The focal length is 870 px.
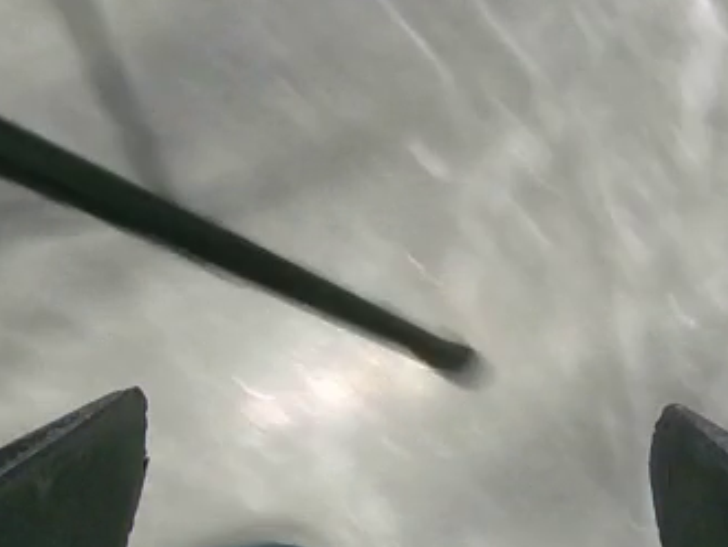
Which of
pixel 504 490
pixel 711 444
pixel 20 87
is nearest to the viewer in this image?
pixel 711 444

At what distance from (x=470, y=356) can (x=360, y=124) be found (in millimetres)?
122

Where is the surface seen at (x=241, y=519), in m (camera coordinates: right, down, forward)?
(-0.056, 0.114, 0.402)

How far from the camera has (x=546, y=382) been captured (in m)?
0.386

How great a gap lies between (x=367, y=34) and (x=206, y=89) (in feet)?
0.271

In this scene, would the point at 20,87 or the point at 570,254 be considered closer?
the point at 570,254

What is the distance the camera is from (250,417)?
0.407 m

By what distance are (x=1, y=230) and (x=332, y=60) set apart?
0.601ft

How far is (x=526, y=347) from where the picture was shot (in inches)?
15.34

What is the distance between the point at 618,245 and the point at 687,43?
0.330 feet

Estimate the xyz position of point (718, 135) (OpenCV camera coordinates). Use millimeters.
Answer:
(163, -63, 386)

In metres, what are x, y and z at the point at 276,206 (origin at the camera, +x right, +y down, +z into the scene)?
(-0.040, -0.032, 0.418)

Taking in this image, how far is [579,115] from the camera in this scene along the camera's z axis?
398mm

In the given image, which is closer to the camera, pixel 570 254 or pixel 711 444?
pixel 711 444

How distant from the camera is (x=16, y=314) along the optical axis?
0.433m

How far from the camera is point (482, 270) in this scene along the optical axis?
39.7 cm

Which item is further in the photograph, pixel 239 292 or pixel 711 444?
pixel 239 292

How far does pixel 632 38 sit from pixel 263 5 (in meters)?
0.178

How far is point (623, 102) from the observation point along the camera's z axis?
0.396m

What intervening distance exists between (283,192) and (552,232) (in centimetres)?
12.8

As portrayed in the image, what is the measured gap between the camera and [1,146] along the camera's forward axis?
19.8 cm

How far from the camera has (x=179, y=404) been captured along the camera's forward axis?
0.414 meters

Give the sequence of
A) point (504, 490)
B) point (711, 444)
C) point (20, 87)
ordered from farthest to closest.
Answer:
point (20, 87) → point (504, 490) → point (711, 444)
